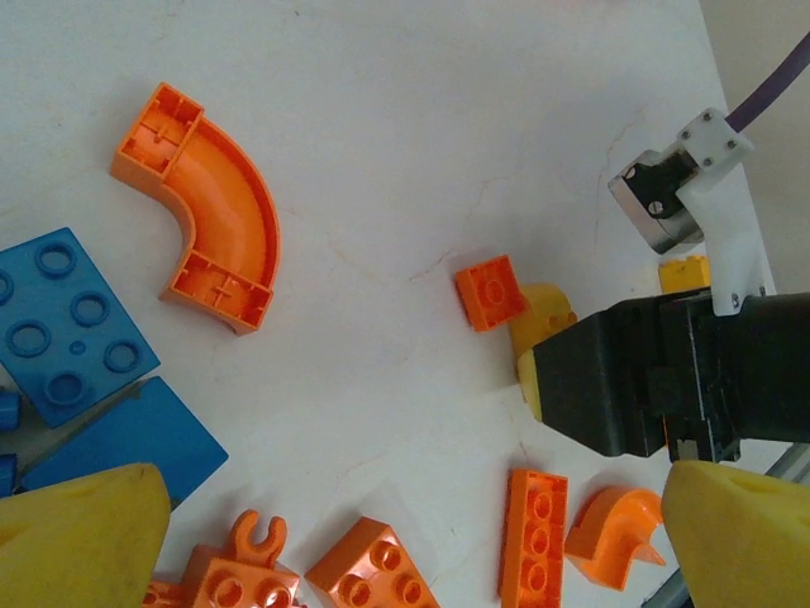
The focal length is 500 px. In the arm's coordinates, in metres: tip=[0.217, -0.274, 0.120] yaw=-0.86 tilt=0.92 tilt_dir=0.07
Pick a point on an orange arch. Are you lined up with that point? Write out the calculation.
Orange arch: at (175, 157)
Where the gripper would land, going straight down: (231, 462)
Offset right in the image ≈ -0.033 m
Offset up in the image ≈ 0.098 m
Image right, in the arm's axes = (cos(yaw), sin(yaw)) = (cos(-0.86), sin(-0.86)) = (0.652, -0.758)
Image up, in the arm's axes = (-sin(yaw), cos(yaw)) = (0.758, 0.652)
Move = offset right * image right + offset up * image up = -0.033 * (0.652, -0.758) + 0.098 * (0.758, 0.652) = (0.053, 0.089) m
New position = tip + move = (0.217, -0.274) + (0.053, 0.089) = (0.270, -0.185) m
Distance to move = sqrt(0.053^2 + 0.089^2) = 0.104 m
Lined up (within 0.02 m)? 0.104 >= 0.02, so no
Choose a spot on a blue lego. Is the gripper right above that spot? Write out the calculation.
Blue lego: at (71, 345)
Where the gripper would land, going straight down: (231, 462)
Offset right in the image ≈ -0.052 m
Offset up in the image ≈ 0.034 m
Image right, in the arm's axes = (cos(yaw), sin(yaw)) = (cos(-0.86), sin(-0.86)) = (0.652, -0.758)
Image up, in the arm's axes = (-sin(yaw), cos(yaw)) = (0.758, 0.652)
Move = offset right * image right + offset up * image up = -0.052 * (0.652, -0.758) + 0.034 * (0.758, 0.652) = (-0.008, 0.062) m
New position = tip + move = (0.217, -0.274) + (-0.008, 0.062) = (0.209, -0.212) m
Distance to move = sqrt((-0.008)^2 + 0.062^2) = 0.063 m
Lined up (within 0.02 m)? 0.063 >= 0.02, so no
